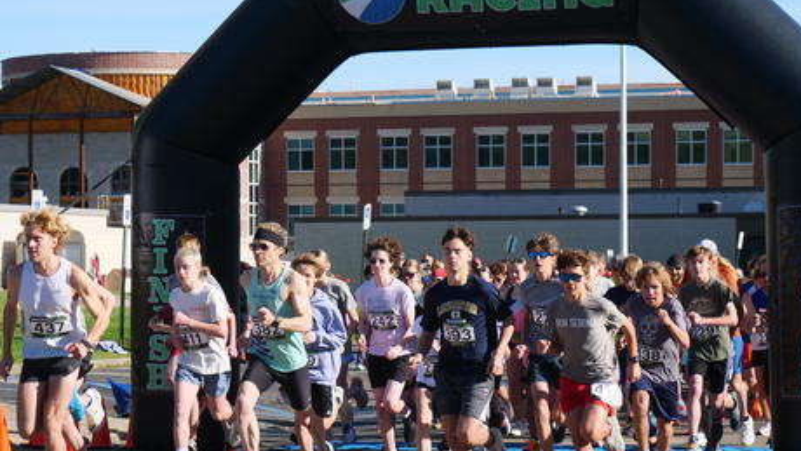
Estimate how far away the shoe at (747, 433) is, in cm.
2091.6
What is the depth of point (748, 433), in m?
20.866
